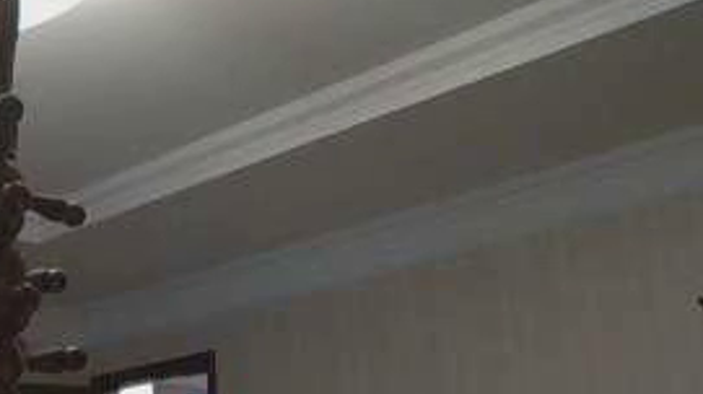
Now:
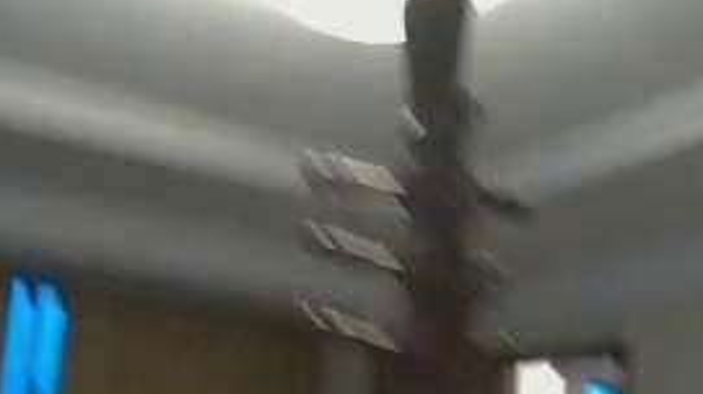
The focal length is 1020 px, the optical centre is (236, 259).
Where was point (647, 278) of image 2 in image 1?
[226, 291]
